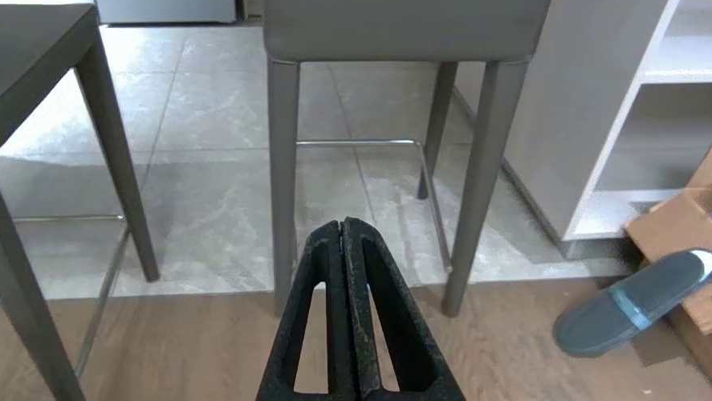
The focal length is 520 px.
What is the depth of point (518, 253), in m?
1.195
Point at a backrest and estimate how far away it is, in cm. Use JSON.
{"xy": [347, 10], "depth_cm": 66.5}
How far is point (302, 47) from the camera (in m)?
0.697
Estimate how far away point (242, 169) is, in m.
1.452
